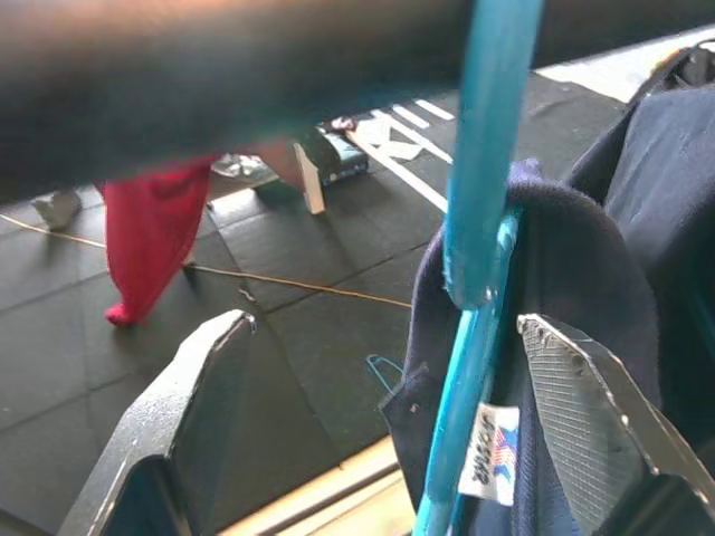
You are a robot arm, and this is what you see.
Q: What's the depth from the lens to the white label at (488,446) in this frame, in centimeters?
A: 14.1 cm
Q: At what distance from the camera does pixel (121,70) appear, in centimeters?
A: 6.9 cm
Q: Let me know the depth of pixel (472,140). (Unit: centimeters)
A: 7.1 cm
